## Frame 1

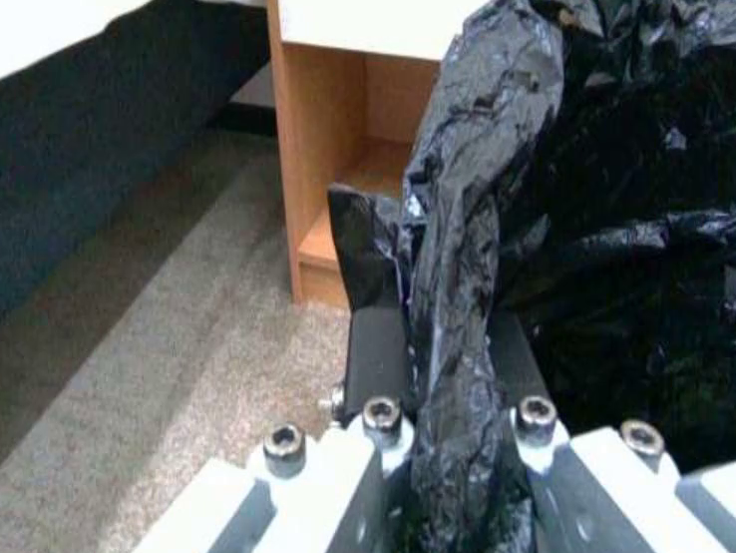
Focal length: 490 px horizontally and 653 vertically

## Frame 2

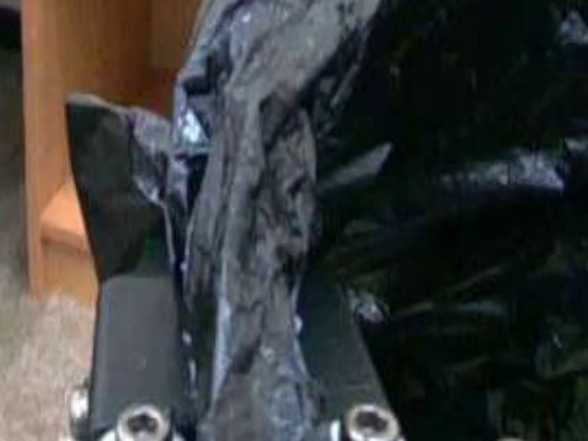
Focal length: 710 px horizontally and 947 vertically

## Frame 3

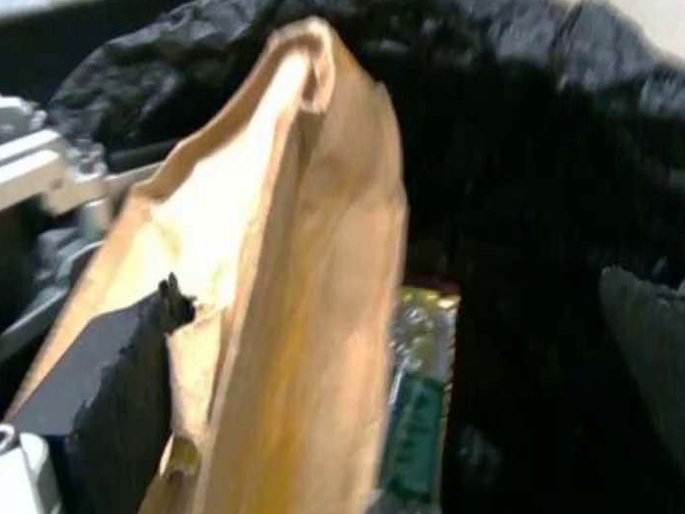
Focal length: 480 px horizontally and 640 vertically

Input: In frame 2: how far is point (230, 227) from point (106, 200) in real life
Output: 4.8 centimetres
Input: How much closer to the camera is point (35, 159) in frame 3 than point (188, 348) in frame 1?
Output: 50.5 centimetres
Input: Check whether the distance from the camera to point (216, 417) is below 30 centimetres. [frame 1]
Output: no
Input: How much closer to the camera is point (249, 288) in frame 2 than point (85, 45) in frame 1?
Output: 33.4 centimetres
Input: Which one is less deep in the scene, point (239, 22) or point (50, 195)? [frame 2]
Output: point (239, 22)
